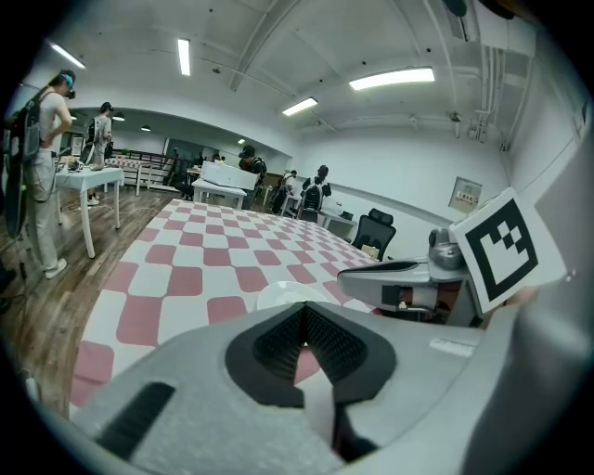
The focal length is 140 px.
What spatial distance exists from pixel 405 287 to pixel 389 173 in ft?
10.334

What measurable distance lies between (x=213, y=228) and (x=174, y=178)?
482.7 centimetres

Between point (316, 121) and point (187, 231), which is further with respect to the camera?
point (316, 121)

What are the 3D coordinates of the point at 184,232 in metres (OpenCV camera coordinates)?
(-0.354, -0.011, 0.355)

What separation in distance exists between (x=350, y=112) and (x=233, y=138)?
3.993 metres

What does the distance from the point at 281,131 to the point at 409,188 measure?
13.674ft

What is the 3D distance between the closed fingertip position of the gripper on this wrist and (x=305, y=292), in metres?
0.206

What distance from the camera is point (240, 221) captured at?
0.619 metres

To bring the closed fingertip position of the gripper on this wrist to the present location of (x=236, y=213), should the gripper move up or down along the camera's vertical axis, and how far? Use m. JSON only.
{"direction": "up", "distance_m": 0.170}

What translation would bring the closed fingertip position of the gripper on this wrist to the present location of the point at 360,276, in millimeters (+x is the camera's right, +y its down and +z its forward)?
(53, -12, 25)

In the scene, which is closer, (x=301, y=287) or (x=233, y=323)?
(x=233, y=323)

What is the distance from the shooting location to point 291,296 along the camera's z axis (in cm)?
28.1

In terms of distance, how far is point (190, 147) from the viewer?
368.9 centimetres

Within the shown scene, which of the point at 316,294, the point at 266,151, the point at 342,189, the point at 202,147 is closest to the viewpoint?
the point at 316,294

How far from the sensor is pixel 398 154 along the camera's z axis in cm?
225.1

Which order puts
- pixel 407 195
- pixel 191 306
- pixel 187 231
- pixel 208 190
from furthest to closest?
pixel 407 195 → pixel 208 190 → pixel 187 231 → pixel 191 306

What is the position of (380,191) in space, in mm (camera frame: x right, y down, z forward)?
(1618, -910, 2573)

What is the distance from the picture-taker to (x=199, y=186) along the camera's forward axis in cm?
118.9

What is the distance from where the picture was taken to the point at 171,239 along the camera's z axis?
0.296 metres

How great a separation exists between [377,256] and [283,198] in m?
3.301

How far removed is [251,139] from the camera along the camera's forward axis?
12.166 feet

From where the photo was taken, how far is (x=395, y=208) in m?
2.366

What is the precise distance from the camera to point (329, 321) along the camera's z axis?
76 millimetres

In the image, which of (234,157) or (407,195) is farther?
(234,157)

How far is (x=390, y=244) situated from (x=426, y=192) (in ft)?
3.809

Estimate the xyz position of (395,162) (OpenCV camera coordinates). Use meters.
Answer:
(1.905, -1.471, 2.309)

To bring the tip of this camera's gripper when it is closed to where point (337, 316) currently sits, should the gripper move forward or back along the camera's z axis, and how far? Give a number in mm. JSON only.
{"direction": "back", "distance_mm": 30}
